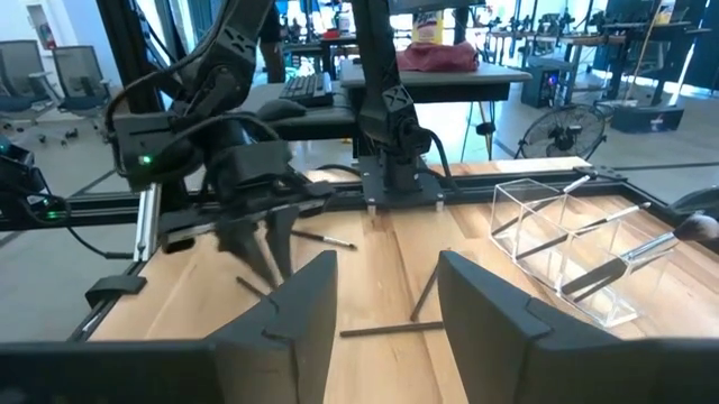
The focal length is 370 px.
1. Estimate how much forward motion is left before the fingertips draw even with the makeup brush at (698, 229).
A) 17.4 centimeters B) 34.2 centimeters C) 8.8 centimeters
A
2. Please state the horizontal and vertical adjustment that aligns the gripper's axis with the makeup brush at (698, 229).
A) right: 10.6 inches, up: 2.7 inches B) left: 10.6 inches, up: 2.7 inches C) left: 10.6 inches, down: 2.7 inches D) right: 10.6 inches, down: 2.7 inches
D
